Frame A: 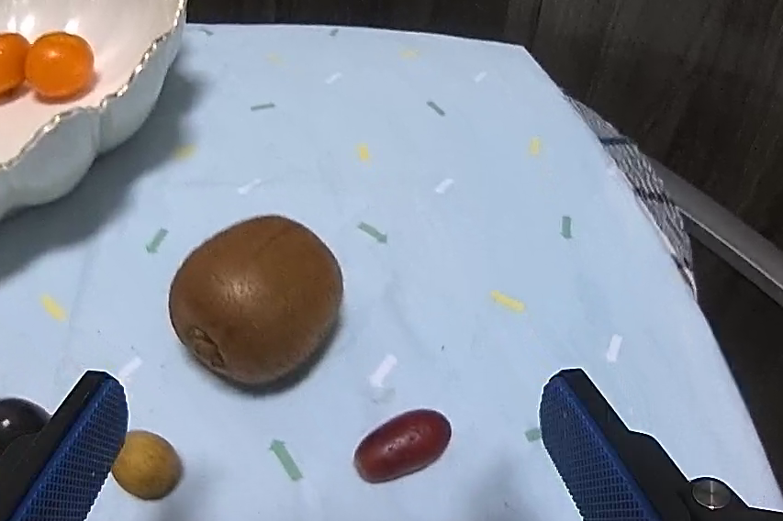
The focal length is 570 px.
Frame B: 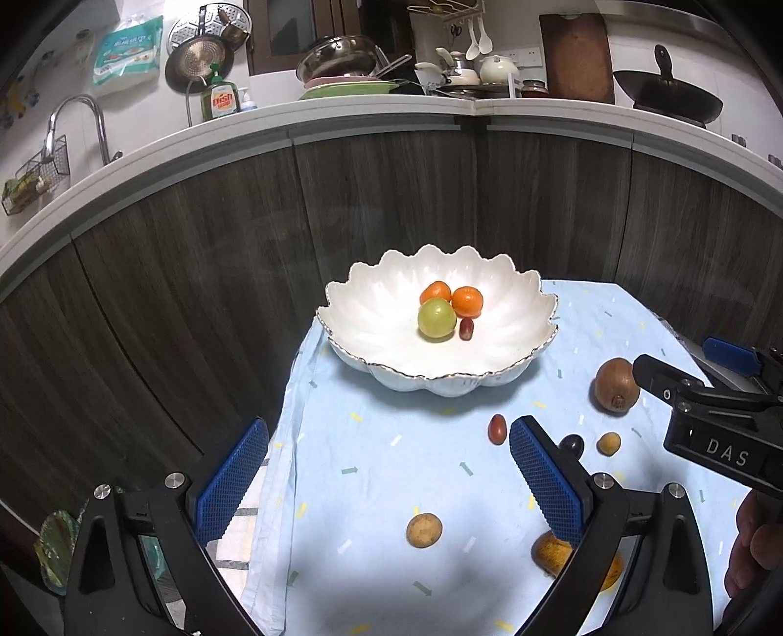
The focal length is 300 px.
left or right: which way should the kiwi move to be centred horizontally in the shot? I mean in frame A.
right

